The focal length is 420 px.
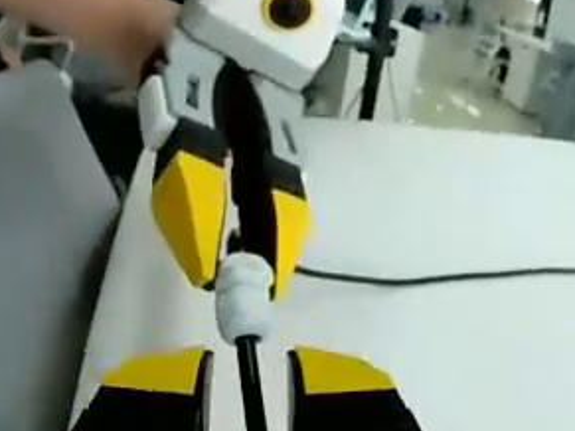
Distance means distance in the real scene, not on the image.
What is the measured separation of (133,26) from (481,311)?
1.240ft

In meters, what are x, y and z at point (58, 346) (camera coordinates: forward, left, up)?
(0.257, 0.158, -0.100)

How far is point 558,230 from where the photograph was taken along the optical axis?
0.49 meters

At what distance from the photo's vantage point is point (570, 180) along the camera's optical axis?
63.4cm

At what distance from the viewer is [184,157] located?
152 mm

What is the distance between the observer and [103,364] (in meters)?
0.25

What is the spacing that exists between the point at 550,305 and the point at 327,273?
23.9 cm

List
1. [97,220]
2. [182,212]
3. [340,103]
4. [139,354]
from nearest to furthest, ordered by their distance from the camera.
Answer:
[182,212], [139,354], [97,220], [340,103]

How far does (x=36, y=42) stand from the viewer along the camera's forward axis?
1.32 meters

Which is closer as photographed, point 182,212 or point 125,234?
point 182,212

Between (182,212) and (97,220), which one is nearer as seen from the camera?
(182,212)

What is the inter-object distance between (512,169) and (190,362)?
67.9cm

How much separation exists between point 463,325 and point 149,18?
0.35 meters

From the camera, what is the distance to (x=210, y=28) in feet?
0.64

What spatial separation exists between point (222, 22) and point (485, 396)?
12.16 inches

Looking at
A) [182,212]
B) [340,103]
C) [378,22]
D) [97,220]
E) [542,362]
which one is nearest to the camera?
[182,212]

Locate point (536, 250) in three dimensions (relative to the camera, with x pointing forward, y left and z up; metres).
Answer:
(0.441, -0.300, -0.053)

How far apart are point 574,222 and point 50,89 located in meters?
0.67

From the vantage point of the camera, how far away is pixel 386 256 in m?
0.40

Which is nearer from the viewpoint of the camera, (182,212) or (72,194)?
(182,212)

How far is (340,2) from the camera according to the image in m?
0.20

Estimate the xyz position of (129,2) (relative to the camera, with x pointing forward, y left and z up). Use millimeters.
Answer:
(264, 115, 155)

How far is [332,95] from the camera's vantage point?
91.43 inches
